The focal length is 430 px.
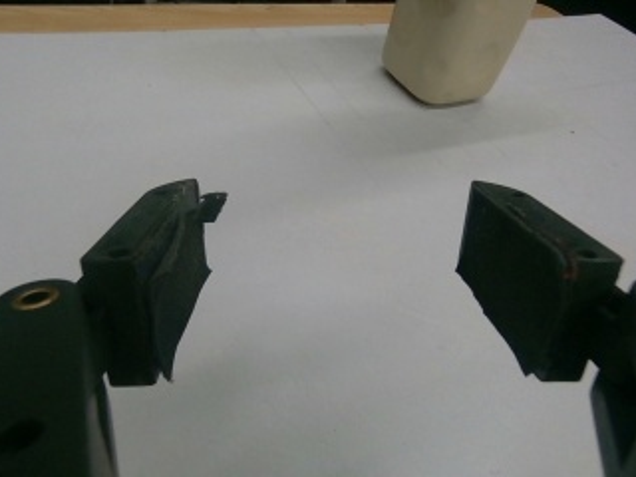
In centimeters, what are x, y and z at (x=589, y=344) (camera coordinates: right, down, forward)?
(5.0, 2.0, 8.0)

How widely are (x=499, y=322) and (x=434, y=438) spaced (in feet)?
0.34

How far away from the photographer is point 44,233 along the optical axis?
0.680ft

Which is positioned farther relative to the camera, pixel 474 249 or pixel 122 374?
pixel 474 249

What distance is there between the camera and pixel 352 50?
401mm

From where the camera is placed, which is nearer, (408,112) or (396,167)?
(396,167)

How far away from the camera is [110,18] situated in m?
0.40

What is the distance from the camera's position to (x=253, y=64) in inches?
13.86

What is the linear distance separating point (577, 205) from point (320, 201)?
188 mm

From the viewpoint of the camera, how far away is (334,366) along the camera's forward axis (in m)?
0.19

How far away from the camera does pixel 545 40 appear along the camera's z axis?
1.686 ft

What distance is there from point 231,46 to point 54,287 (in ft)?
1.12

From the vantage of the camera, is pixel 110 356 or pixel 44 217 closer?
pixel 110 356

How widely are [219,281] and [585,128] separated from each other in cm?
35.6

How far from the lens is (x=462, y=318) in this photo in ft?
0.73

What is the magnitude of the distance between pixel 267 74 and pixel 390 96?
0.336 feet

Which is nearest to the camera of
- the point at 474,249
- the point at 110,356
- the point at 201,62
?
the point at 110,356

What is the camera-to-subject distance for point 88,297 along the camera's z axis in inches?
2.93

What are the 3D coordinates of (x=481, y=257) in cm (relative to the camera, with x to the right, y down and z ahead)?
(3.8, 0.4, 10.2)

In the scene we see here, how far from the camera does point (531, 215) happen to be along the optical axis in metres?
0.09

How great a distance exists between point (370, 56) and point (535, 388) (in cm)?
31.4

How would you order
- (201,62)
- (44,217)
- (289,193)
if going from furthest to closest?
(201,62)
(289,193)
(44,217)

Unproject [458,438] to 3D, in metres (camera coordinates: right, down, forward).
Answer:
(0.058, 0.083, 0.180)
